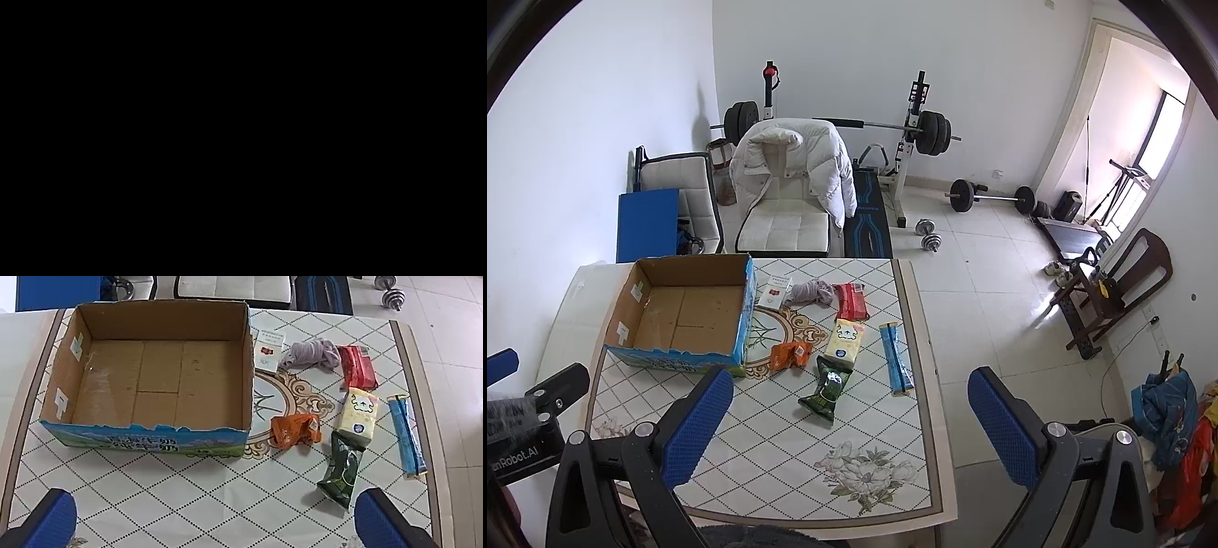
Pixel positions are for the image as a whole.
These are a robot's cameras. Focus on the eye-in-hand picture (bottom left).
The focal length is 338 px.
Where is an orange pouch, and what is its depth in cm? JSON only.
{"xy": [295, 432], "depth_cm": 54.8}
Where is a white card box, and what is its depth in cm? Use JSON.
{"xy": [268, 348], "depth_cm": 68.5}
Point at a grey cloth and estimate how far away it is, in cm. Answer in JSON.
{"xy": [311, 353], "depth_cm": 63.9}
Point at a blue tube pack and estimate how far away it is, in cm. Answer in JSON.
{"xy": [407, 430], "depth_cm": 56.9}
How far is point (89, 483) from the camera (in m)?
0.548
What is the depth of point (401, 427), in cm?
57.8
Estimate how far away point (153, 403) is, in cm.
61.7
